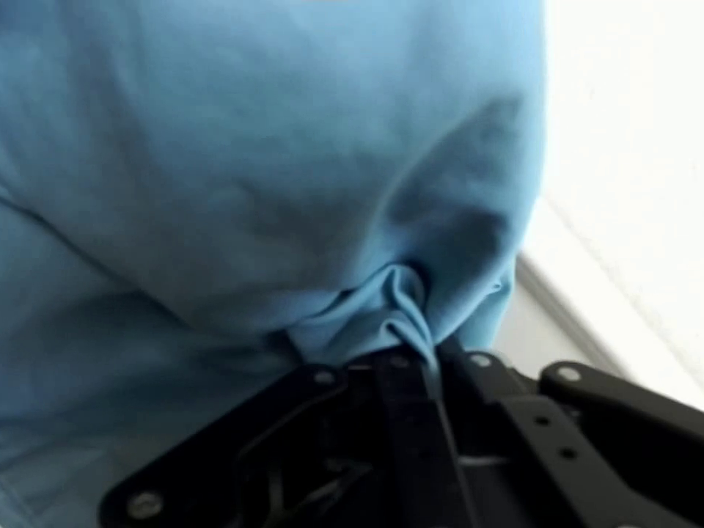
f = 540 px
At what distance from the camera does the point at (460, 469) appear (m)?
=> The camera sees the point at (460, 469) at a depth of 0.086 metres.
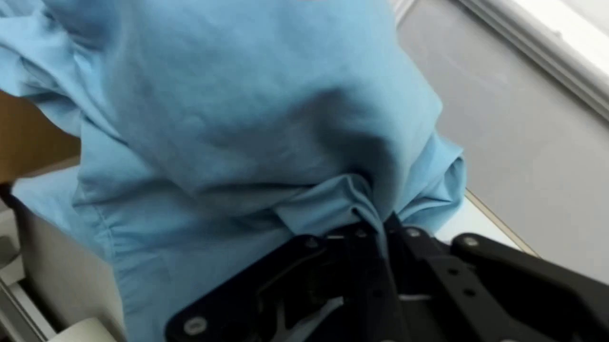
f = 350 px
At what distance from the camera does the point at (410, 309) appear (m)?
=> The camera sees the point at (410, 309) at a depth of 0.091 metres.
